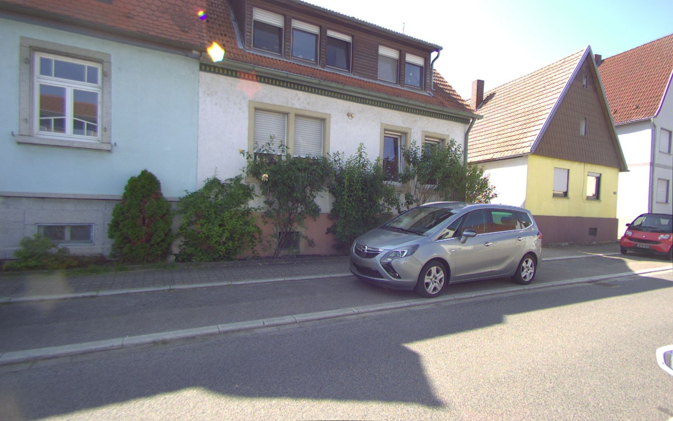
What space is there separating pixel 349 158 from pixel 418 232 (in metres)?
4.28

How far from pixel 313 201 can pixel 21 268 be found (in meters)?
6.02

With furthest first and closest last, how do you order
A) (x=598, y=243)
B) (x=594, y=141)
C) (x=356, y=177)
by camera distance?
(x=594, y=141) → (x=598, y=243) → (x=356, y=177)

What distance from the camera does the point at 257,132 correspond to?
890 centimetres

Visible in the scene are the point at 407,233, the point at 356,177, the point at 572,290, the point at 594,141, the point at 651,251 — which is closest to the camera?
the point at 407,233

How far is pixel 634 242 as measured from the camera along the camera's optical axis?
12631 mm

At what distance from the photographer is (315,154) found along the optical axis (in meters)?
9.67

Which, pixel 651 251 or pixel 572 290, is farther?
pixel 651 251

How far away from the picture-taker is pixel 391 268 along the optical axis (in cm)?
574

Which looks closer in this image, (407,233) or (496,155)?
(407,233)

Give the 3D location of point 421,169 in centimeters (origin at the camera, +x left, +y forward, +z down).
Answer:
(-225, 943, -114)

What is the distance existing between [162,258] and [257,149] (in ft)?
11.1

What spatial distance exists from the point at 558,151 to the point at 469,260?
11.5m

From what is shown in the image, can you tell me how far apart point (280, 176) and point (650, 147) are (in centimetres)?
2152

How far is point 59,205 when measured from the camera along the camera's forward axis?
22.6 feet

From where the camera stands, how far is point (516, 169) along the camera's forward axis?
46.8ft

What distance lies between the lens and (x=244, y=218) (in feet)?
27.4

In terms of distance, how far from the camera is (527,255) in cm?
744

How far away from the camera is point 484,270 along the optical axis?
6.85 metres

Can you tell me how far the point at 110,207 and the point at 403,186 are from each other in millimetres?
7785

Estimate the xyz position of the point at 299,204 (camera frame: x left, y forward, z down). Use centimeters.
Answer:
(106, 935, -22)

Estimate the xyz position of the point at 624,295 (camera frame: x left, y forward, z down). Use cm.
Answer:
(-537, 650, 149)

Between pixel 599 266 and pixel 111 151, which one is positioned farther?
pixel 599 266
